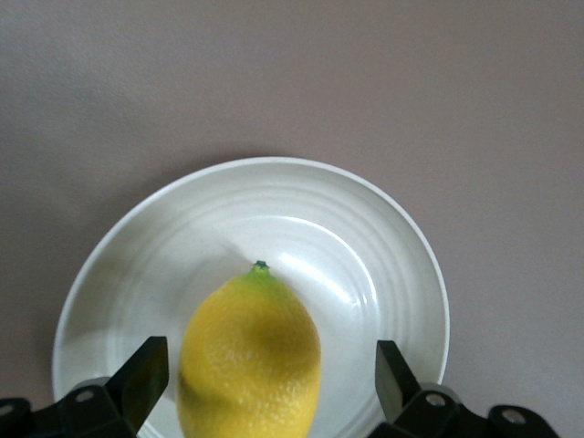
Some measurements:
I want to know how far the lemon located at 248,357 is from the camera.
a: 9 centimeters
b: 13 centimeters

b

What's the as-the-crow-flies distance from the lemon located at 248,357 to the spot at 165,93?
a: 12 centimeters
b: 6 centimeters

a

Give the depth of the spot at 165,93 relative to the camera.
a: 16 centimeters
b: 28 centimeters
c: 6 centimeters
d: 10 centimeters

a

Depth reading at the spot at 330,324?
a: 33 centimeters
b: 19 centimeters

b

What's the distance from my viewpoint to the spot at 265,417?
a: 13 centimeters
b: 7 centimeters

a

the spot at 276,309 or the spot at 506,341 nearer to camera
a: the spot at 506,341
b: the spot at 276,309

b

